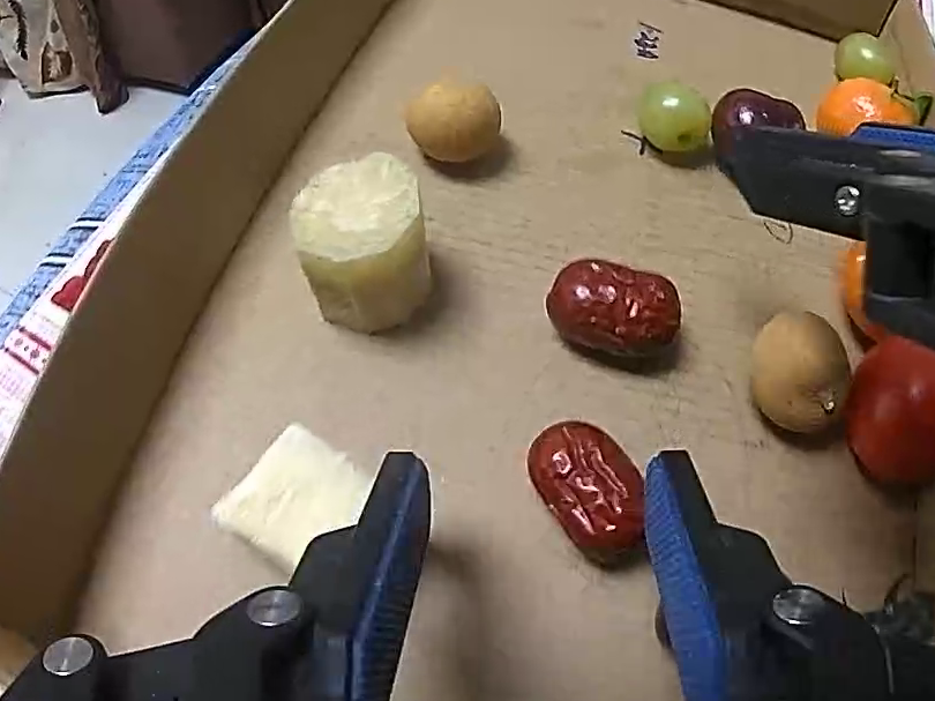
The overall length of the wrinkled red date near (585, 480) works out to 31 millimeters.
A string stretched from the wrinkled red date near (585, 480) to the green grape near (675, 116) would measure 114 millimeters.
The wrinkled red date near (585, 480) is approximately 19 millimeters in width.
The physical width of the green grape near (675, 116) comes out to 22 millimeters.
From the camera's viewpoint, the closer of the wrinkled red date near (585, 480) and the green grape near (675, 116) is the wrinkled red date.
